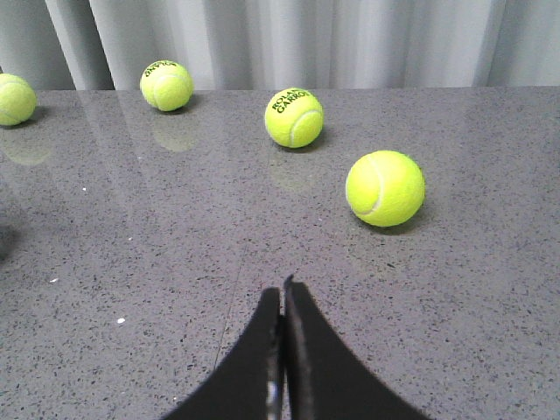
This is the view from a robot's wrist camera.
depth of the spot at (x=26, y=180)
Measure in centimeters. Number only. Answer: 48.5
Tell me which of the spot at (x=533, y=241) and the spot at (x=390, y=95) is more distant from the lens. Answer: spot at (x=390, y=95)
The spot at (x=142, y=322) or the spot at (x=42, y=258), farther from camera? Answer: spot at (x=42, y=258)
